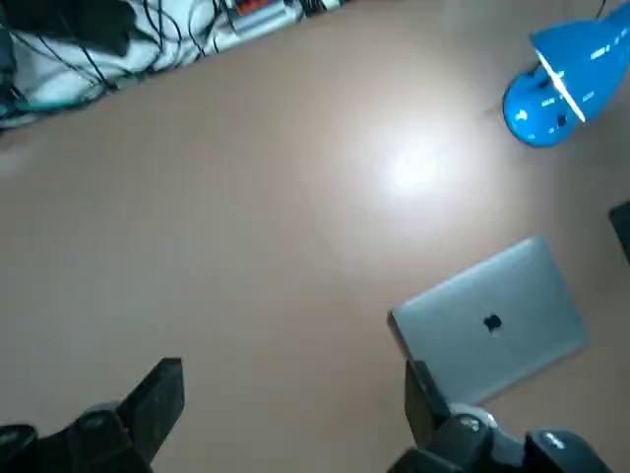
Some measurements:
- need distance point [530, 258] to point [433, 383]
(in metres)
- Somewhere around 0.634 m.
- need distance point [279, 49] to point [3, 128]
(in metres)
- Somewhere around 0.463 m.
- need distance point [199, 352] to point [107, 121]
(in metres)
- Somewhere around 0.406 m.
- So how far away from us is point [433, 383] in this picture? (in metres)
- Depth: 0.121 m.
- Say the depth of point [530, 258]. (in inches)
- Point [530, 258] sits about 26.0 in away.
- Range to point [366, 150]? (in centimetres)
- Somewhere near 65.7 cm.
